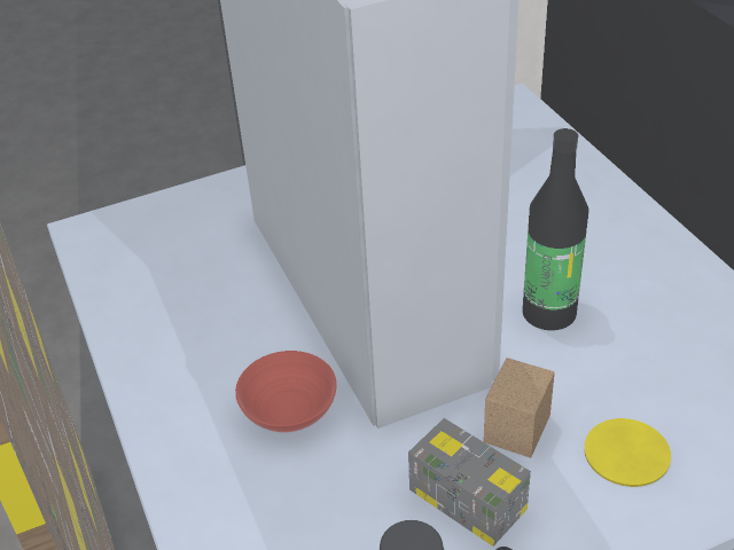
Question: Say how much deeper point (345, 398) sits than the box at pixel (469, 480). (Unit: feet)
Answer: 0.7

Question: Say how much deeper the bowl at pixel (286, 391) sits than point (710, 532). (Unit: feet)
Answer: 0.6

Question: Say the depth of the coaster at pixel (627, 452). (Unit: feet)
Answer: 4.2

